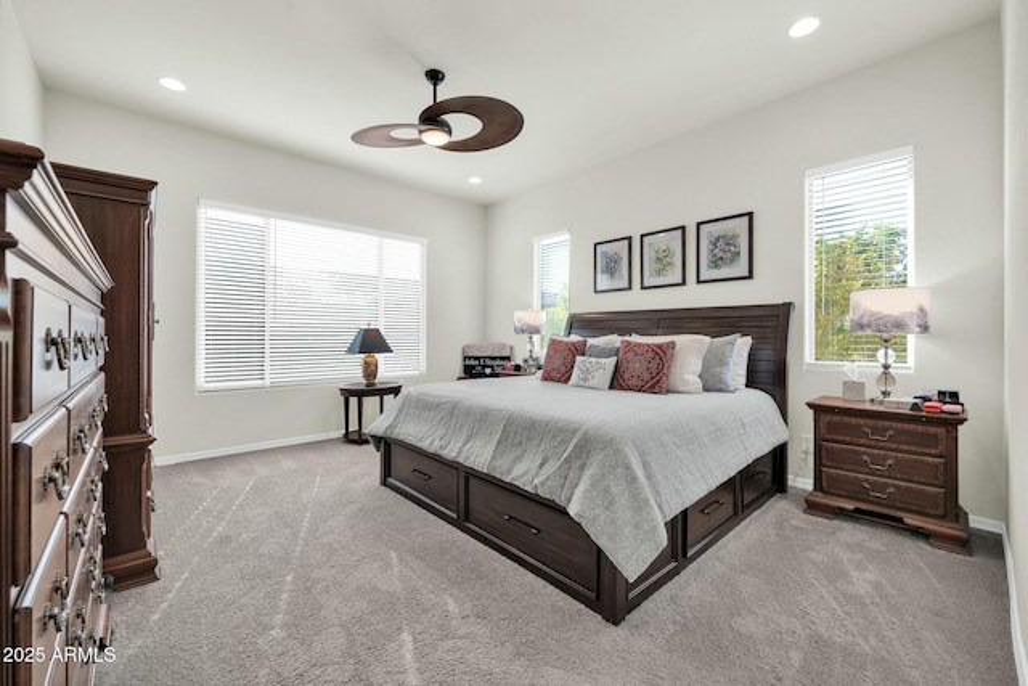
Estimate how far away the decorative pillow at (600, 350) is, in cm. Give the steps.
Endpoints: (585, 349), (619, 352)
Real size ≈ 27.2 cm
Apparent size = √((619 − 585)² + (352 − 349)²) = 34 px
Focal length ≈ 450 px
Depth = focal length × real size ÷ apparent size = 450 × 27.2 ÷ 34 = 360.0 cm
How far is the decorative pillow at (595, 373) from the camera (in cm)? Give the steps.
Endpoints: (571, 373), (614, 373)
Real size ≈ 32.4 cm
Apparent size = 614 − 571 = 43 px
Depth = focal length × real size ÷ apparent size = 450 × 32.4 ÷ 43 = 339.1 cm
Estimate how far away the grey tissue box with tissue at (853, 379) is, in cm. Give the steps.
Endpoints: (853, 361), (853, 400)
Real size ≈ 24.8 cm
Apparent size = 400 − 361 = 39 px
Depth = focal length × real size ÷ apparent size = 450 × 24.8 ÷ 39 = 286.2 cm
